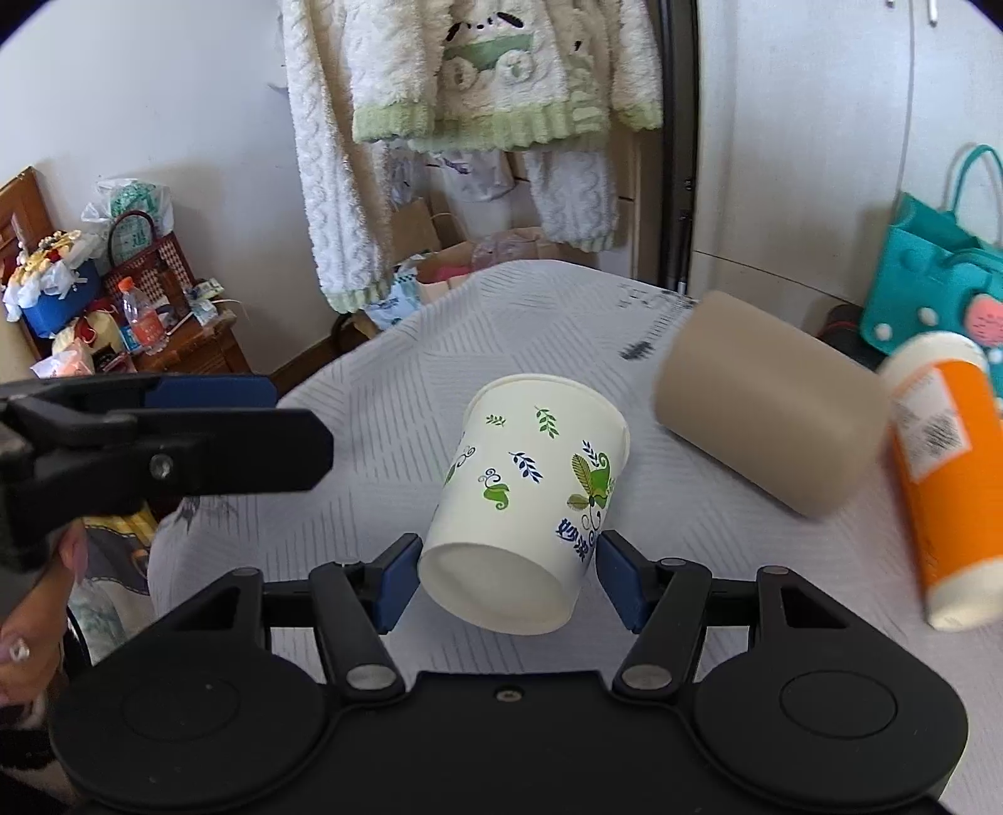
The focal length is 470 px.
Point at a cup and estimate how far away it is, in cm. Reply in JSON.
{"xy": [545, 448], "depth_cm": 13.8}
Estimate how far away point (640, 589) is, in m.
0.09
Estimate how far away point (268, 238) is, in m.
1.10
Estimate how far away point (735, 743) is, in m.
0.04
